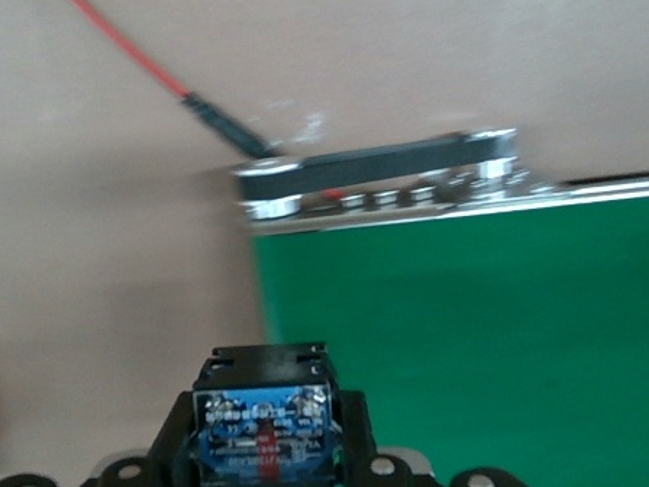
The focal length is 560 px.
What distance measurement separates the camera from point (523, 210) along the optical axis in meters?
0.227

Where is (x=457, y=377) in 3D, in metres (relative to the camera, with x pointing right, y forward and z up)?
(0.058, 0.250, -0.058)

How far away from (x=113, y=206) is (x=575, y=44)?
24.9 cm

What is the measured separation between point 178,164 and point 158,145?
0.046ft

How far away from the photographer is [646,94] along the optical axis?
0.283 m

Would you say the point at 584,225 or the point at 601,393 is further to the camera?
the point at 601,393

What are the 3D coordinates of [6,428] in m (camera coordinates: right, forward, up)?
(-0.189, 0.332, -0.110)

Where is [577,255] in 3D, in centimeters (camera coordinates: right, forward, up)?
(10.4, 23.3, -0.5)

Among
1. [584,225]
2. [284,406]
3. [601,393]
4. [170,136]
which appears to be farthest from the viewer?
[170,136]

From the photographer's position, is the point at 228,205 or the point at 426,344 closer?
the point at 426,344

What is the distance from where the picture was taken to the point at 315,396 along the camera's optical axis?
13.8cm

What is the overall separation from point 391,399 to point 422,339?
0.103 ft

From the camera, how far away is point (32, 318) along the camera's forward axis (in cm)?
31.1

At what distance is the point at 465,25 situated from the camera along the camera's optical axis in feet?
0.883

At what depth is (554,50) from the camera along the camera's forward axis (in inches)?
10.80

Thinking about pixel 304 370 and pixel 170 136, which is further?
pixel 170 136

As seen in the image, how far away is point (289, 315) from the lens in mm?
242

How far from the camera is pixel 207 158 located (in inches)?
11.24

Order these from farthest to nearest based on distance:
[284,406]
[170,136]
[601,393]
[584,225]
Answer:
[170,136], [601,393], [584,225], [284,406]

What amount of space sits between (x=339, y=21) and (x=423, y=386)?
175 millimetres

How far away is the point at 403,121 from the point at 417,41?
1.55 inches

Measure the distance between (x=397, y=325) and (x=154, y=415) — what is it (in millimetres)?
171

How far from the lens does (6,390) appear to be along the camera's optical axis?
32.4cm
